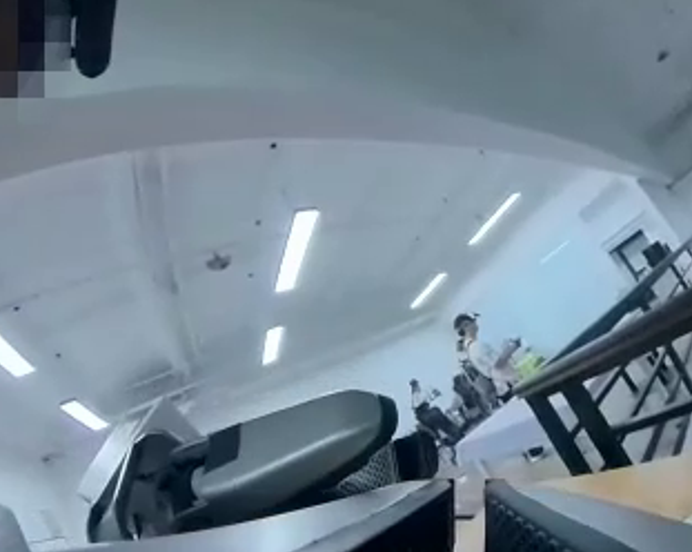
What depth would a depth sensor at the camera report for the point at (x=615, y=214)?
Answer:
403 cm
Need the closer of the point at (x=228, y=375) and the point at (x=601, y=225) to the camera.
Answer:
the point at (x=601, y=225)
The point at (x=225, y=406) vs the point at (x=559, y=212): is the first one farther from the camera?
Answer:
yes
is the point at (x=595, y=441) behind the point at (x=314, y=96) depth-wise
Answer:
no
